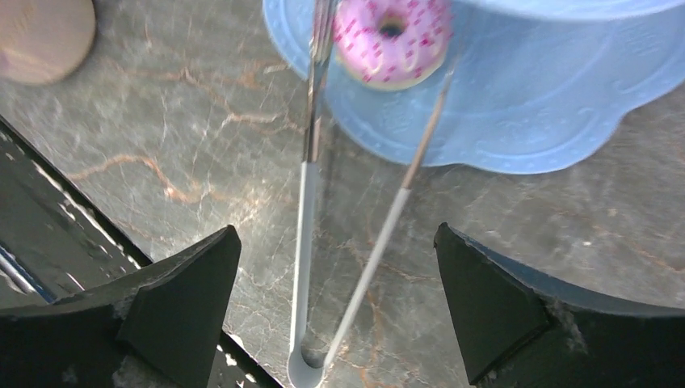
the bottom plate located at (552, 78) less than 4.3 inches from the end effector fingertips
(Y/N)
N
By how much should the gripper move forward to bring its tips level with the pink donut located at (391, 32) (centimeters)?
10.8 centimeters
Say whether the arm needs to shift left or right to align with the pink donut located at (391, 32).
Right
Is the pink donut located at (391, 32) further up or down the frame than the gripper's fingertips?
Up
